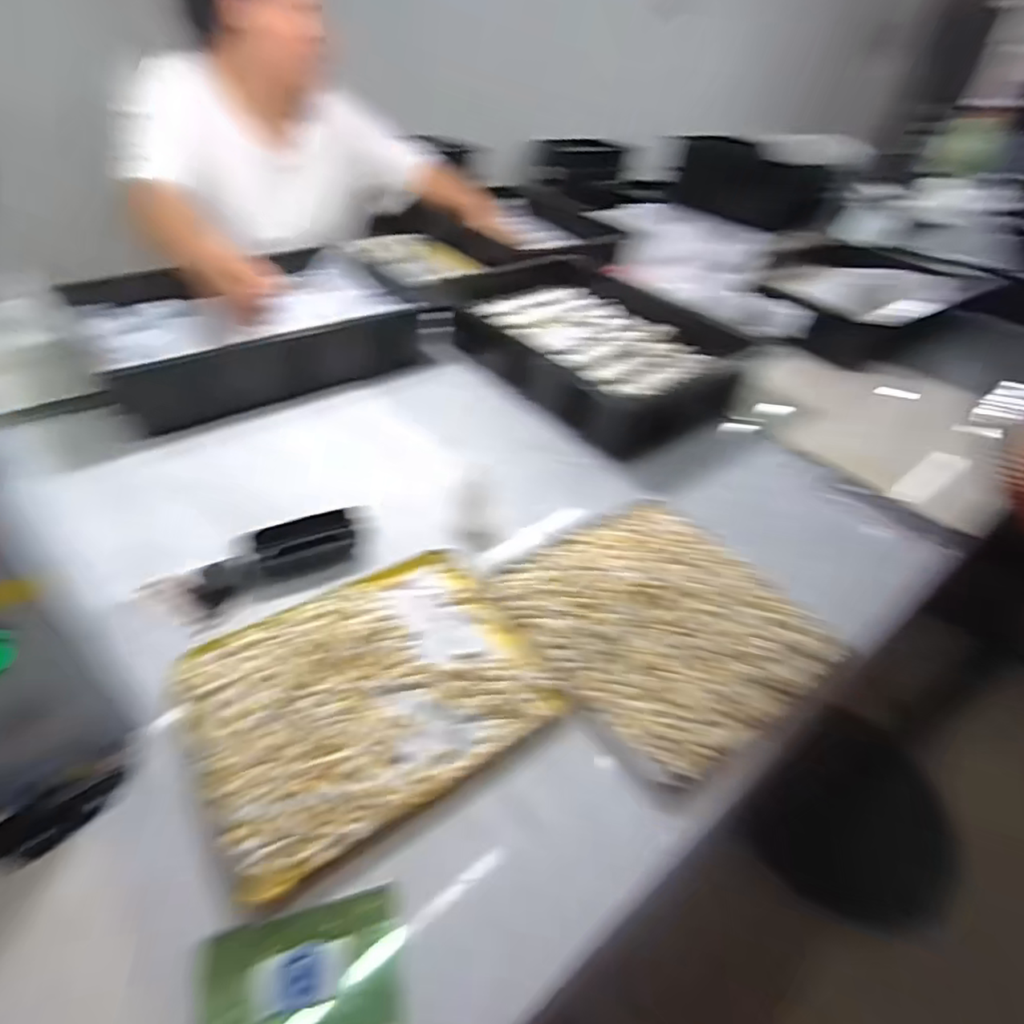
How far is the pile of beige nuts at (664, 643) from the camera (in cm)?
48.0
